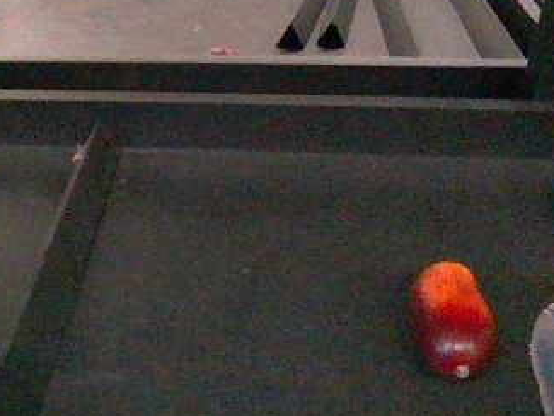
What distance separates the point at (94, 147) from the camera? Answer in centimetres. 79.1 centimeters.
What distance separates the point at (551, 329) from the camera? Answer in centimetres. 10.2 centimeters.
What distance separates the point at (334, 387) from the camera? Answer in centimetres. 59.4 centimeters.
